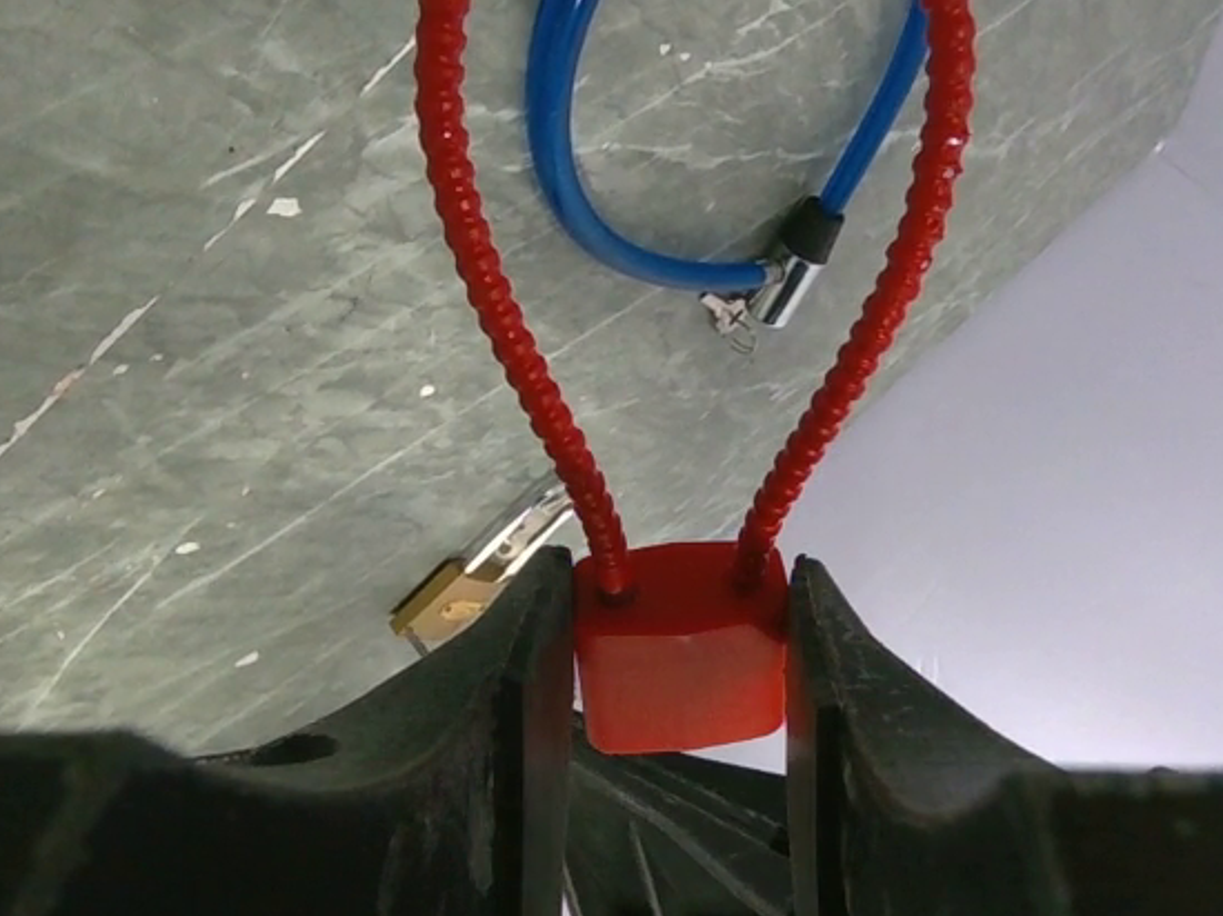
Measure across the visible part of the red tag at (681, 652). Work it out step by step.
True size ~ 3.3 cm
Edges: (681, 543), (681, 750)
Size in the image = 750 - 543 = 207 px
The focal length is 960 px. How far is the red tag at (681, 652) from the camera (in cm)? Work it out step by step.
Depth = focal length * true size / size in the image = 960 * 3.3 / 207 = 15.3 cm
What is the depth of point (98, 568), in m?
0.30
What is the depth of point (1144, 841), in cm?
3.3
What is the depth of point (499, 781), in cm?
8.8
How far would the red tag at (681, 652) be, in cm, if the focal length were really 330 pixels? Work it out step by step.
Depth = focal length * true size / size in the image = 330 * 3.3 / 207 = 5.3 cm
